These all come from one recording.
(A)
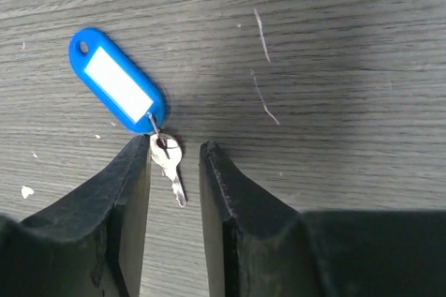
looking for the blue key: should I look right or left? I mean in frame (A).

Left

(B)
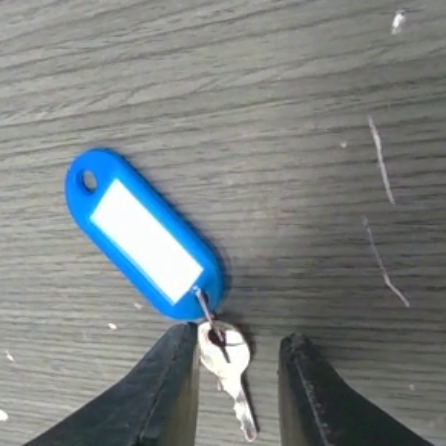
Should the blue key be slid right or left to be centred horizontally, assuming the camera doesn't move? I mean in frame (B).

Right

